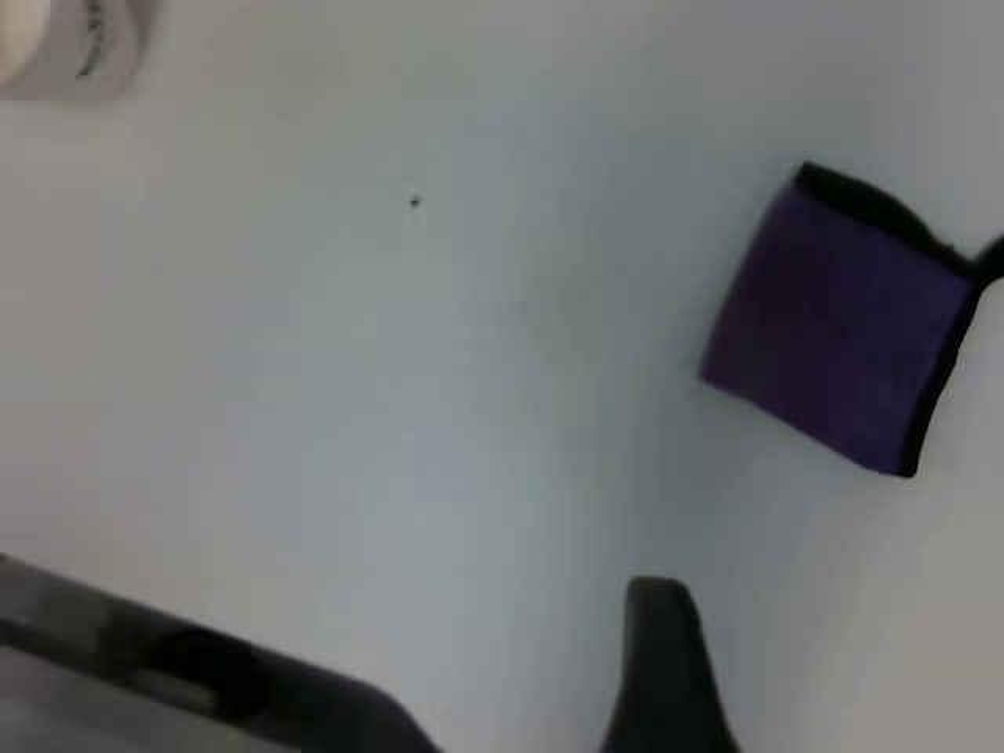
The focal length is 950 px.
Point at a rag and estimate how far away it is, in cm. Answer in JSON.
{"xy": [838, 322], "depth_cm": 46.0}
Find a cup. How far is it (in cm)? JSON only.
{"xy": [72, 43], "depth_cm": 36.1}
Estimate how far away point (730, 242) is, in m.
0.46
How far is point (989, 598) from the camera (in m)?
0.49
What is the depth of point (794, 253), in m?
0.45
